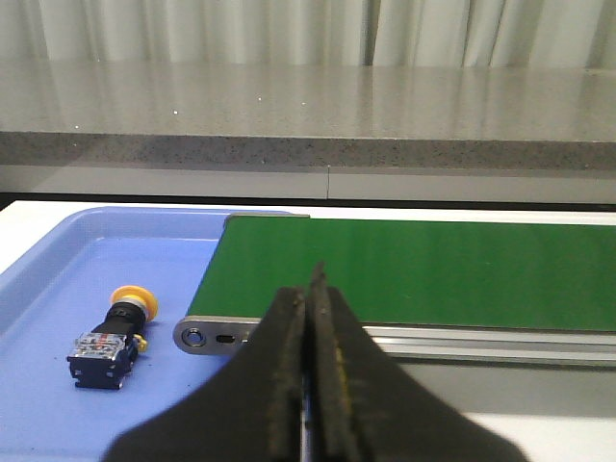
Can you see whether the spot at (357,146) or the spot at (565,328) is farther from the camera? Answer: The spot at (357,146).
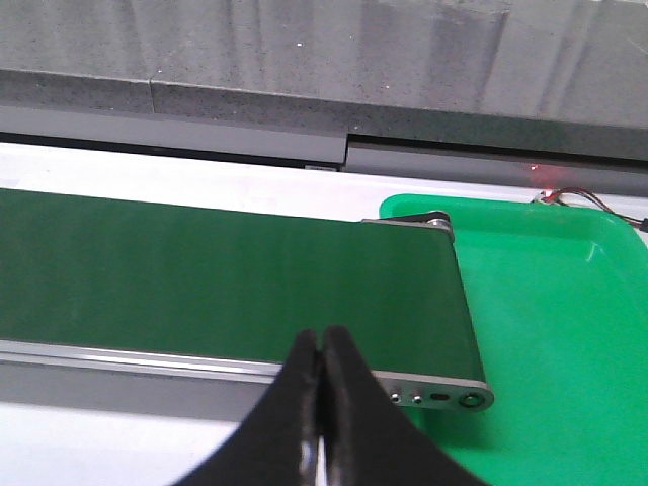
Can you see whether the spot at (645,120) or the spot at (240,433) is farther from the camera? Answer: The spot at (645,120).
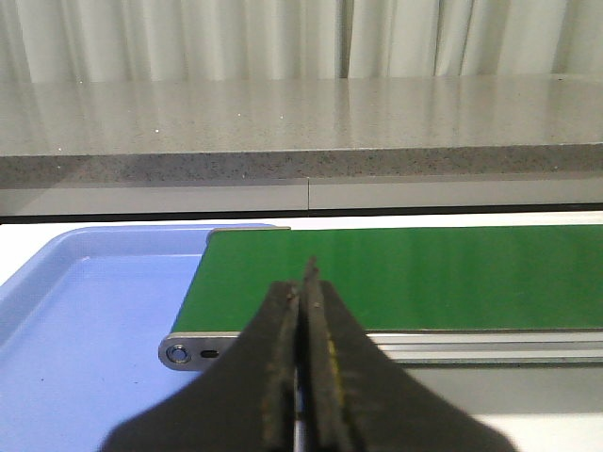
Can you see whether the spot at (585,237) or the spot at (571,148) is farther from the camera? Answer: The spot at (571,148).
